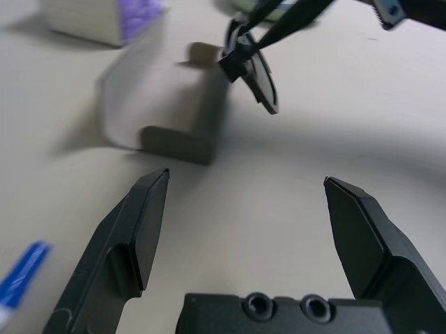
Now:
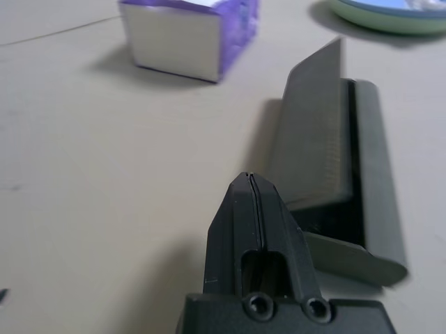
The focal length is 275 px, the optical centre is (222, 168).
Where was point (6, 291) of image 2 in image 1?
out of view
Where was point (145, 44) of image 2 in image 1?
[56, 11]
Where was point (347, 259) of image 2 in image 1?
[177, 142]
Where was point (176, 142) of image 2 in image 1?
[79, 85]
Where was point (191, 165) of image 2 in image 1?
[88, 100]
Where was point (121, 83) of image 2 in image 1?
[36, 43]
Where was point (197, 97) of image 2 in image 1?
[102, 57]
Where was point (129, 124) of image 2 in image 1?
[41, 73]
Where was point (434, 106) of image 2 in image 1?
[284, 71]
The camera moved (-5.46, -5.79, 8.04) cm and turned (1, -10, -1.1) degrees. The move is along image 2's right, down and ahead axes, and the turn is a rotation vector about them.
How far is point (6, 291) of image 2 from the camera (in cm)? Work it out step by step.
In image 1: out of view, so can't triangulate
Depth: about 12.9 cm
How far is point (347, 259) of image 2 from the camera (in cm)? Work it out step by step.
In image 1: (177, 142)
Lens distortion: small
Corrected for the turn = (177, 142) rotated by (-1, 10, 1.1) degrees = (226, 147)
Shift in x = 226 - 347 = -121 px
Pixels from centre = 226 - 222 = 4 px
Depth = (focal length * move right - pixels from centre * move ahead) / shift = (275 * (-5.46) - 4 * 8.04) / (-121) = (-1501.5 - 32.16) / (-121) = -1533.66 / (-121) = 12.7 cm
